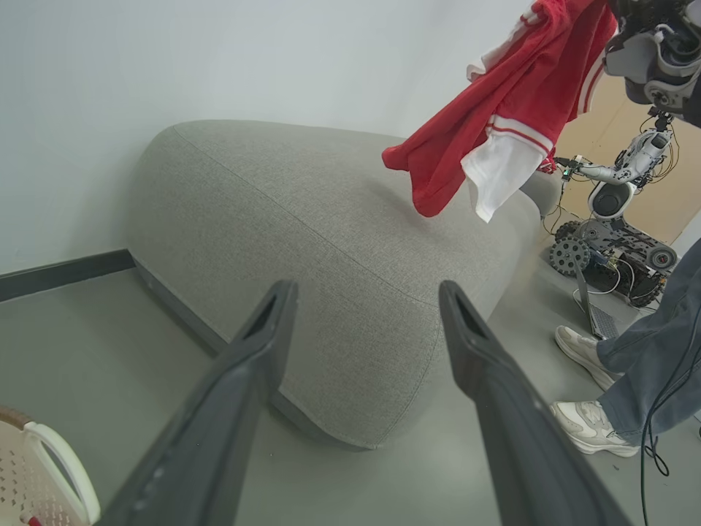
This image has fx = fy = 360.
Tell me if the garment at column 515, row 109 is farther away than point column 201, row 500. Write 1 for yes and 0 for no.
Answer:
1
ok so point column 429, row 76 and the grey seat at column 333, row 240, which one is further away from the camera in this shot
Answer:
Point column 429, row 76 is farther.
Find the real distance, not the image one, between the garment at column 515, row 109 and the grey seat at column 333, row 240. (in millimetres)
Answer:
Roughly 242 mm.
How far does the camera sit from point column 393, row 112 in millimetres?
Answer:
1099 mm from the camera.
